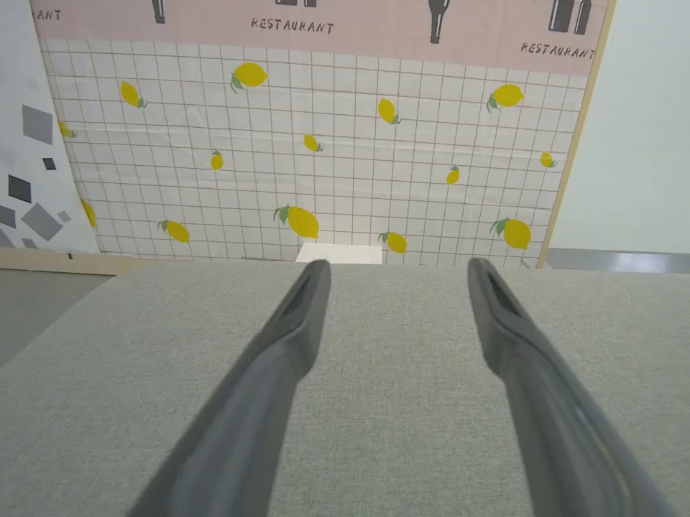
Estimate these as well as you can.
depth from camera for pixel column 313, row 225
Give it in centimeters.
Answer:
95.2 centimeters
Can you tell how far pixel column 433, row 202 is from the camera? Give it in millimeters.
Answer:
894 millimeters
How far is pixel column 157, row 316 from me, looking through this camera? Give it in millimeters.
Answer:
366 millimeters
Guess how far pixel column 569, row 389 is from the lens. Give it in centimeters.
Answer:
5.9 centimeters
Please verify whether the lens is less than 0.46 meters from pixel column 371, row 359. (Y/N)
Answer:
Y
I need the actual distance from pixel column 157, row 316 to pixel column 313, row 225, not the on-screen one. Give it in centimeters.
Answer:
61.3 centimeters
